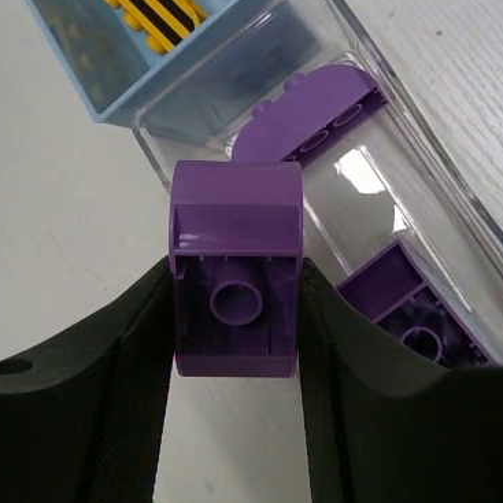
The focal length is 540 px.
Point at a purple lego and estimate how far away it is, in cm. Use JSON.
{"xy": [235, 213], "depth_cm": 12.6}
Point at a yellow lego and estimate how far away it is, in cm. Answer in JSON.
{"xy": [161, 10], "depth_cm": 21.2}
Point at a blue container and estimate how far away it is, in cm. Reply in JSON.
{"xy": [110, 59], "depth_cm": 22.2}
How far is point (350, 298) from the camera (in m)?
0.192
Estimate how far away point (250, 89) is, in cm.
21.2
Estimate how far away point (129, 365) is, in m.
0.090
